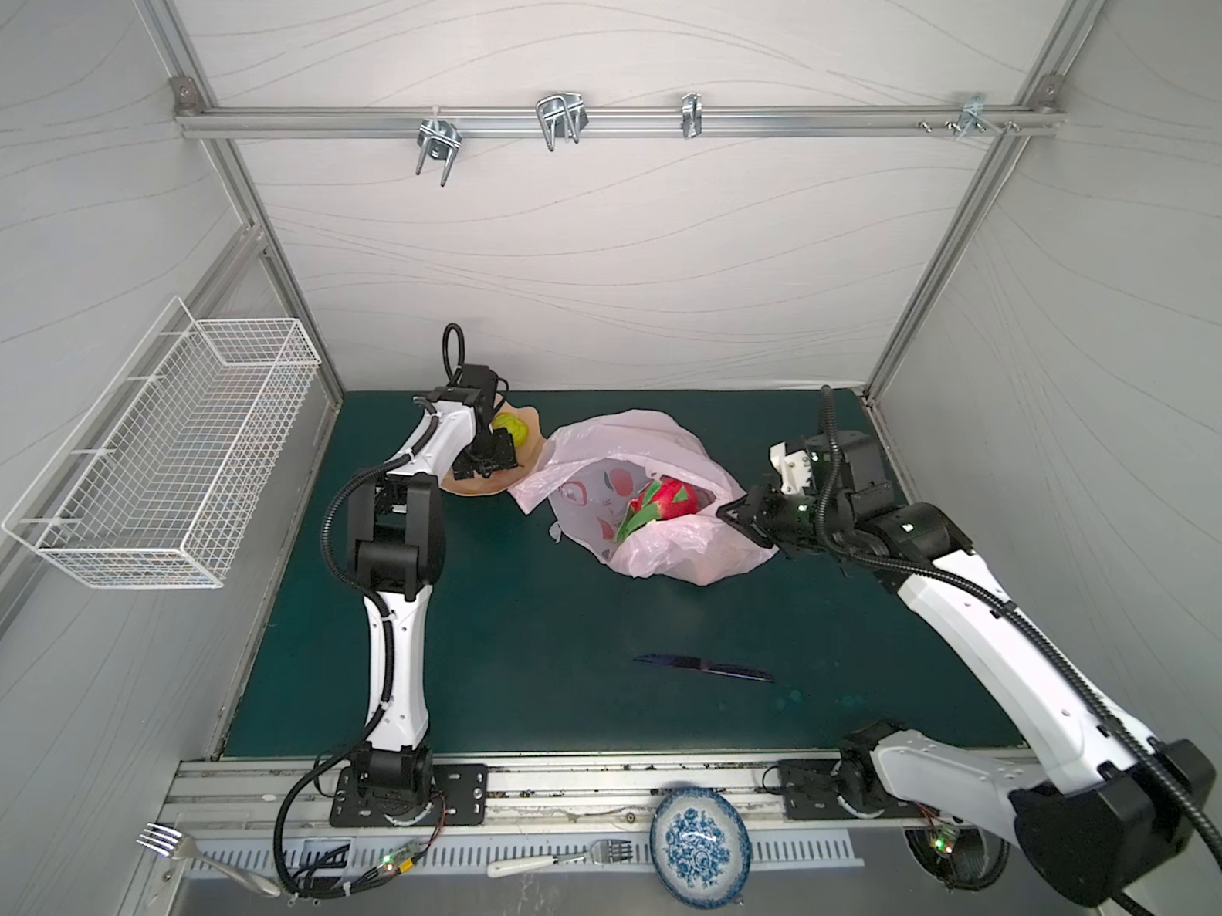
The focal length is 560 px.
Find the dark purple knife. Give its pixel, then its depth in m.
(684, 661), 0.873 m
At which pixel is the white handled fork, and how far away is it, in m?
(601, 850), 0.714 m
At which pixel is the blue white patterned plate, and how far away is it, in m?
(701, 843), 0.712 m
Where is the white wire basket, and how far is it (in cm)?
(222, 398), 78.7 cm
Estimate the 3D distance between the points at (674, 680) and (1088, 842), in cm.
51.7
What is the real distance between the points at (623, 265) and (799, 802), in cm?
87.0
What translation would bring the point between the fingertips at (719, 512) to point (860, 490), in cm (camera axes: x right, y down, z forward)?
9.5, -4.6, -19.5
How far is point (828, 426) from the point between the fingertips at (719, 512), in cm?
22.9
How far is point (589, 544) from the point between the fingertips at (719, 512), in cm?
23.8
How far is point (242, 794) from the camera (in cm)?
76.2
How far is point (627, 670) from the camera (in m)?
0.875
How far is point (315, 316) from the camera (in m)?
1.114
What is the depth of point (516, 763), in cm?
78.4
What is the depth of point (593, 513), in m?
1.032
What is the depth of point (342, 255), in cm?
101.3
